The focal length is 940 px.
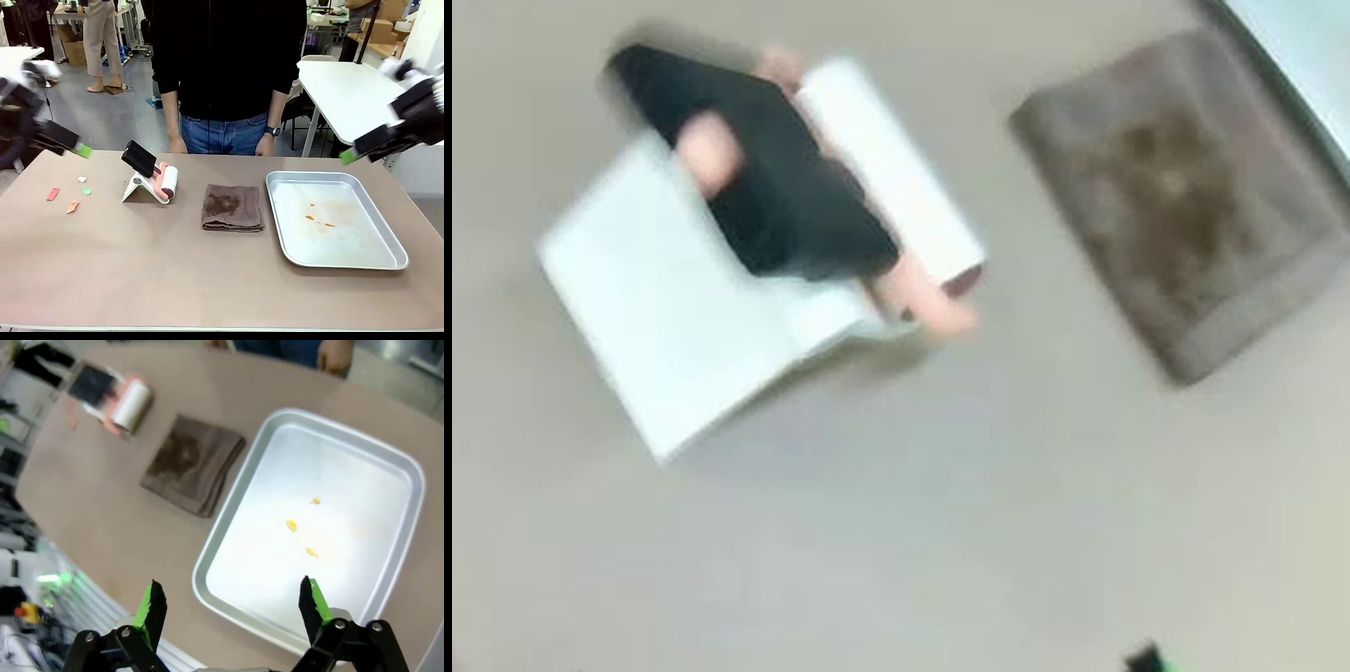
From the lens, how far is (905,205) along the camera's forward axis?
366 millimetres

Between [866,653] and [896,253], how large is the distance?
162 mm

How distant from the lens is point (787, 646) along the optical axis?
13.91 inches

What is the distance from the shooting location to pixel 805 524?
0.37 metres

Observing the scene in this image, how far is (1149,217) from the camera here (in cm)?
46.7

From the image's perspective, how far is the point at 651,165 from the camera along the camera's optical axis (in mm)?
336

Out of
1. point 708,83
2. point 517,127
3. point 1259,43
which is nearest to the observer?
point 708,83

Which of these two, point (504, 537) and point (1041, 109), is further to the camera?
point (1041, 109)

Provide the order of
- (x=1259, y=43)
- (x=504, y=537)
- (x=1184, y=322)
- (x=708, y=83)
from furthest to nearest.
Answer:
1. (x=1259, y=43)
2. (x=1184, y=322)
3. (x=504, y=537)
4. (x=708, y=83)

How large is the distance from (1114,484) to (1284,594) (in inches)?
4.55

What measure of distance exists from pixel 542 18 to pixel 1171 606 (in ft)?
1.32

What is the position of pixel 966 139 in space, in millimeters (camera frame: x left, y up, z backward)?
(-34, 97, -460)

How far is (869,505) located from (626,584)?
10.4 cm

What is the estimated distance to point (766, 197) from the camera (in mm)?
242

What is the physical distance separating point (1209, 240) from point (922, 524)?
0.22m

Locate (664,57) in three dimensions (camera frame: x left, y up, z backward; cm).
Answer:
(6.4, 7.8, -24.8)

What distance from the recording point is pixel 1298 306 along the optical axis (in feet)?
1.64

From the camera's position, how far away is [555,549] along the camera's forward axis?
1.098ft

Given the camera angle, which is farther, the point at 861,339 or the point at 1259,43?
the point at 1259,43

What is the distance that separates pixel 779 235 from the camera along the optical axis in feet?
0.79

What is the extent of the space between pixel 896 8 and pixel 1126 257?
0.567ft

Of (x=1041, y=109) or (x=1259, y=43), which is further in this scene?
(x=1259, y=43)

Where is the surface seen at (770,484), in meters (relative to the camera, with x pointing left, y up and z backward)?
(0.052, -0.059, -0.372)
